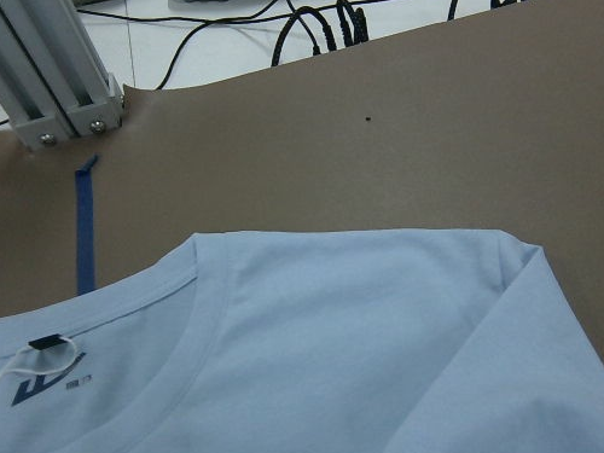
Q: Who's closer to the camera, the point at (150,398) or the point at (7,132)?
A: the point at (150,398)
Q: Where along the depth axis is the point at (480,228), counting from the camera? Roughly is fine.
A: 30 centimetres
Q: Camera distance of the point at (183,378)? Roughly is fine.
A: 27 centimetres
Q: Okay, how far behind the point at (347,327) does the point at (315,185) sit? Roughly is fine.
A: 6 centimetres
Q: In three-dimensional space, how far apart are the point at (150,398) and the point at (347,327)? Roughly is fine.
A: 10 centimetres
